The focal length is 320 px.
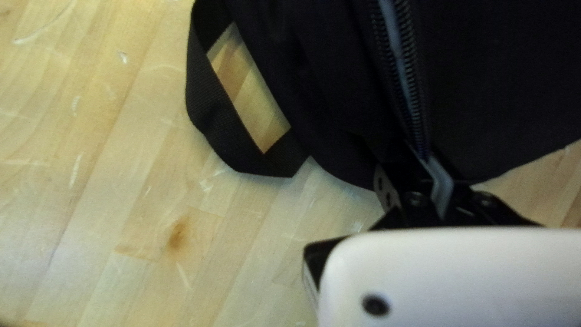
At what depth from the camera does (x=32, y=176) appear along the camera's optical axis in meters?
0.173

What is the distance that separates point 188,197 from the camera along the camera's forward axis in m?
0.205

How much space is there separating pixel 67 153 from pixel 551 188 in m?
0.436

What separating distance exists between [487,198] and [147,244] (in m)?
0.188

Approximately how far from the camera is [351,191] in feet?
0.817

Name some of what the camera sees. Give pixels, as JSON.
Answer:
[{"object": "zipper", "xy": [408, 91]}]

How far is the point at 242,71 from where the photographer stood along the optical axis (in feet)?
0.657

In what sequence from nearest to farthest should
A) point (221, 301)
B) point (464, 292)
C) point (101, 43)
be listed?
point (464, 292), point (101, 43), point (221, 301)

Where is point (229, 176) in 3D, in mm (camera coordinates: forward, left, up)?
(212, 37, -12)

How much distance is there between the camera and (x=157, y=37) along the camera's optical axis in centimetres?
18.0

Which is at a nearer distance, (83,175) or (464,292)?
(464,292)

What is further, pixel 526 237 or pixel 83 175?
pixel 83 175

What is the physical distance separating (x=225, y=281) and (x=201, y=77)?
142 millimetres

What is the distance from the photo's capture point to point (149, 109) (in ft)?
0.610

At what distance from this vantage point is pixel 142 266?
204 mm

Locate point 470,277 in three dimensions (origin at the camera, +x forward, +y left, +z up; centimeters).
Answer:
(6.8, -3.9, -2.6)

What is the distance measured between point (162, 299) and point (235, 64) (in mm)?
163

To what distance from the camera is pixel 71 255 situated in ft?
0.618
